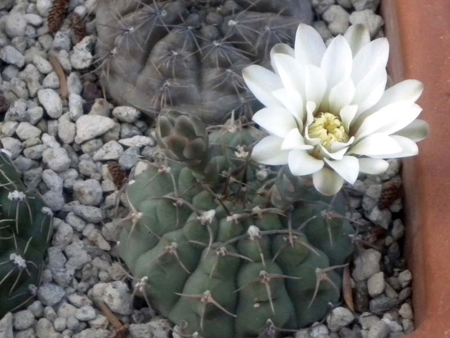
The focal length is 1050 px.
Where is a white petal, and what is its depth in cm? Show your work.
Pixel: (382, 119)
Opposite edges: (354, 134), (409, 102)
Size in the image = √((409 - 354)² + (134 - 102)²) = 64 px
Actual size ≈ 1.6 cm
Depth = focal length × actual size / size in the image = 1050 × 1.6 / 64 = 26.2 cm
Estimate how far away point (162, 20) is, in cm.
36.2
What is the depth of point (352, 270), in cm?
33.9
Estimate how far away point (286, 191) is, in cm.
28.0
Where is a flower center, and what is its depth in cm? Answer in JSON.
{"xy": [327, 130], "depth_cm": 26.5}
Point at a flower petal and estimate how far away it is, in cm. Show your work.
Pixel: (400, 94)
Opposite edges: (369, 110), (422, 84)
Size in the image = √((422 - 369)² + (110 - 84)²) = 59 px
Actual size ≈ 1.5 cm
Depth = focal length × actual size / size in the image = 1050 × 1.5 / 59 = 26.7 cm
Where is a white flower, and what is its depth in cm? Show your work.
Pixel: (334, 109)
Opposite edges: (248, 85), (427, 132)
Size in the image = √((427 - 248)² + (132 - 85)²) = 185 px
Actual size ≈ 4.6 cm
Depth = focal length × actual size / size in the image = 1050 × 4.6 / 185 = 26.1 cm
